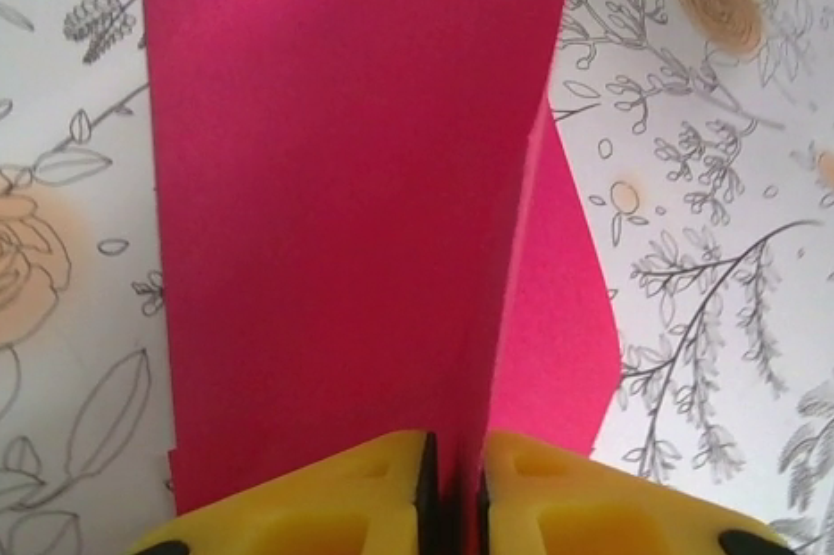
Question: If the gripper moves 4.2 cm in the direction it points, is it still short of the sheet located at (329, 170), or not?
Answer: yes

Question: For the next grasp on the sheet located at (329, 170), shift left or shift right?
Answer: left

